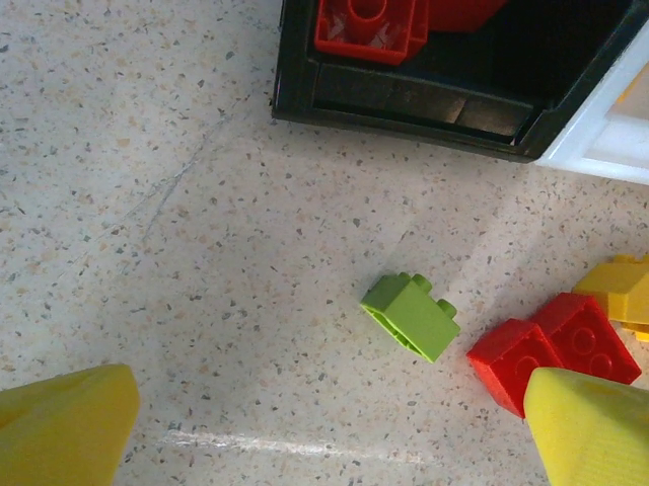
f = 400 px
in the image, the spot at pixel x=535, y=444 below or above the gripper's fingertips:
below
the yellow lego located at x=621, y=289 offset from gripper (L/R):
right 14 cm
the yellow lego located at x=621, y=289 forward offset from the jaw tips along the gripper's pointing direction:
9 cm
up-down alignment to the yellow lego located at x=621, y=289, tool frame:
down 3 cm
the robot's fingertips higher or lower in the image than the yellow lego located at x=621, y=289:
lower
